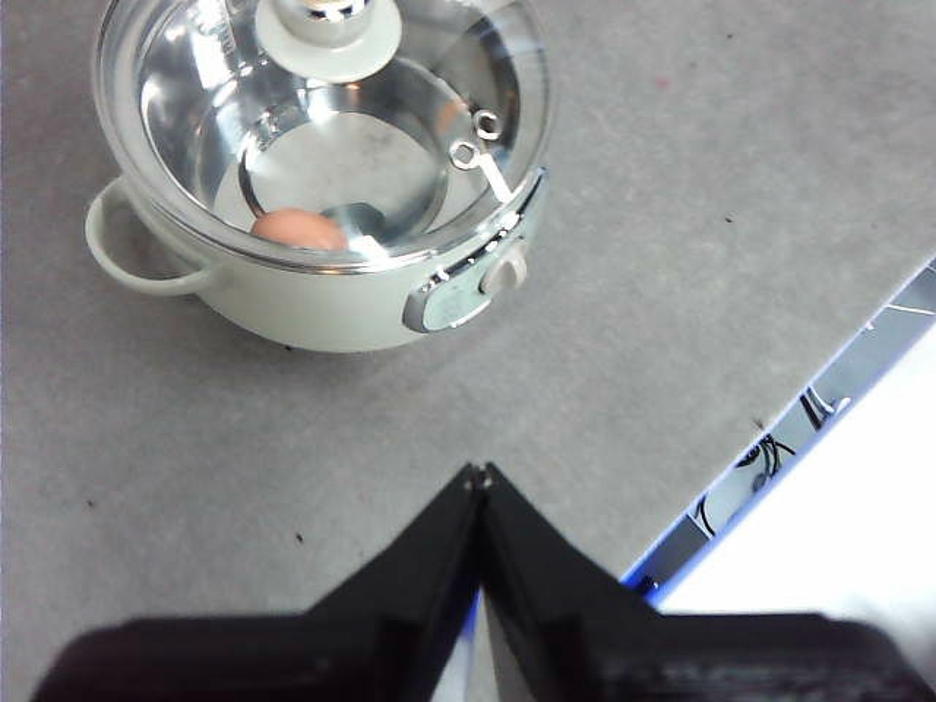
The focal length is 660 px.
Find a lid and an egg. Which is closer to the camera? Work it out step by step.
Lid: pixel (337, 135), depth ≈ 48.1 cm
Egg: pixel (297, 227), depth ≈ 37.4 cm
Compare the depths: 37.4 < 48.1
Closer to the camera: egg
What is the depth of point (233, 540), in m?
0.402
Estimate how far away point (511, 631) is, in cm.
9.1
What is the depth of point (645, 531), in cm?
43.4
